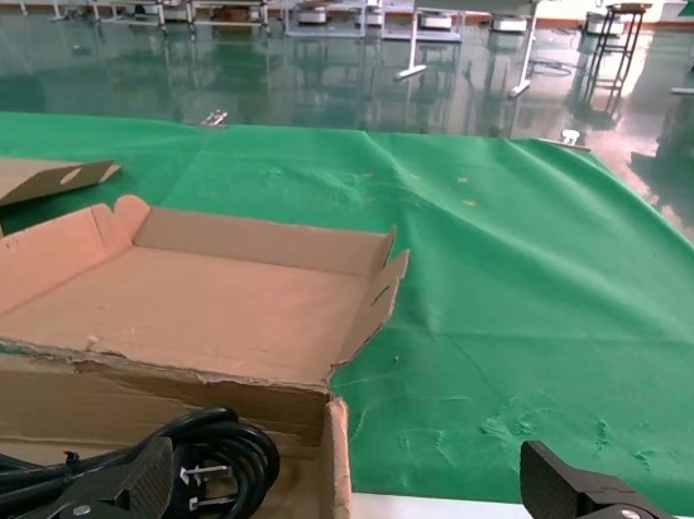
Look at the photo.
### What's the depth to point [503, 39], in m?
4.40

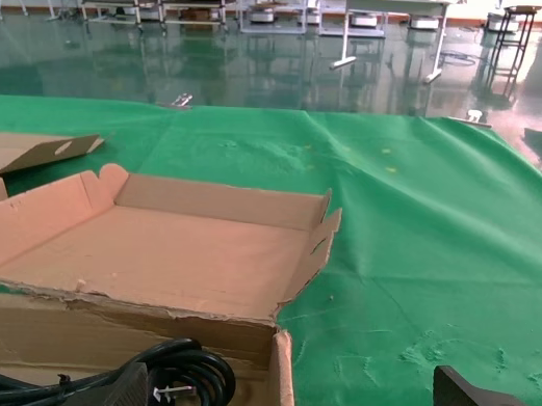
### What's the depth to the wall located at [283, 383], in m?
0.21

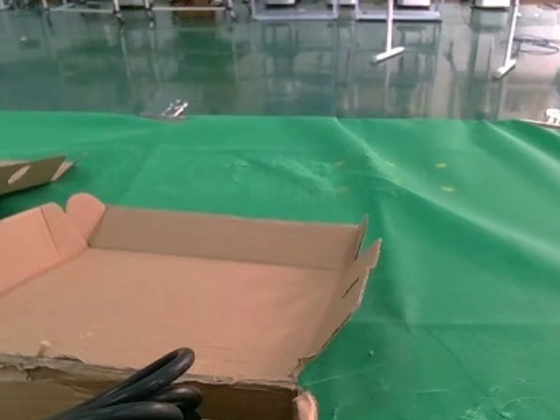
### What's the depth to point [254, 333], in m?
0.32

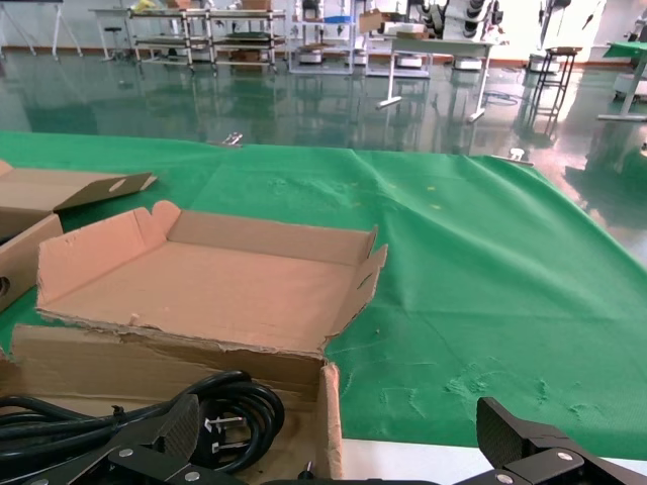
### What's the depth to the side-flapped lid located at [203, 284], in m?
0.36

